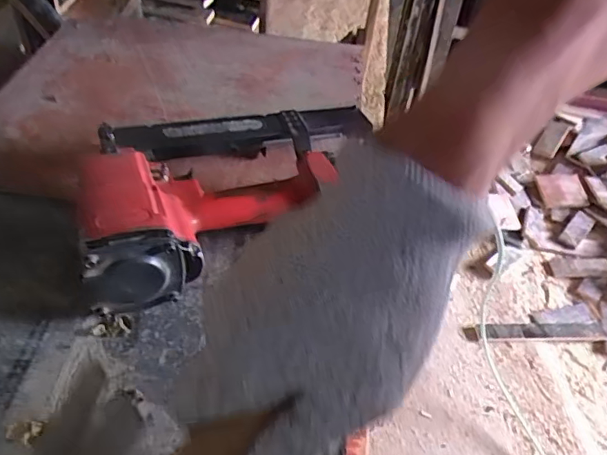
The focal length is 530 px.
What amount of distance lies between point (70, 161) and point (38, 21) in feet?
1.57

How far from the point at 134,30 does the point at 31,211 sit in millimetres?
388

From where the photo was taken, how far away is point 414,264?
18.2cm

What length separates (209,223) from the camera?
0.48m

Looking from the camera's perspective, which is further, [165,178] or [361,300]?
[165,178]

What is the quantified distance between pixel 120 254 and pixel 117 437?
0.26 metres

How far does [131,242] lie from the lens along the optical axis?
401 mm

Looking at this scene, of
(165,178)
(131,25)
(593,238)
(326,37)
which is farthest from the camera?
(593,238)

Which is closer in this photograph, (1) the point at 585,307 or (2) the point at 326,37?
(2) the point at 326,37

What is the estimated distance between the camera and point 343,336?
6.95 inches

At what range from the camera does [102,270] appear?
39.9 cm

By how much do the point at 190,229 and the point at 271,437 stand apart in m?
0.31

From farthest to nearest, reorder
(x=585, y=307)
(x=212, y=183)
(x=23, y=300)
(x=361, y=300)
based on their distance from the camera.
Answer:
(x=585, y=307), (x=212, y=183), (x=23, y=300), (x=361, y=300)

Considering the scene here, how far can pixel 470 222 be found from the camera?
7.31 inches

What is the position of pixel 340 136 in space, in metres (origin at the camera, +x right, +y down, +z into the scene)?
(0.043, -0.107, 0.625)

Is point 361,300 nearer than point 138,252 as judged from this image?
Yes

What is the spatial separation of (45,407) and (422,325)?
31.9cm

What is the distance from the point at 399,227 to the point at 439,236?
0.01 metres

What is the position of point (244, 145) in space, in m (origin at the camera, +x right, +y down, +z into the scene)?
(-0.064, -0.089, 0.580)

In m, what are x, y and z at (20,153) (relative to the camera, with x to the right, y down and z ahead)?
(-0.305, -0.080, 0.571)

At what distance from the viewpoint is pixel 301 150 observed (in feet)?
1.82

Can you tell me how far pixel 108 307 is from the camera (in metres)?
0.43

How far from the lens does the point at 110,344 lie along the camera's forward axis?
426 mm
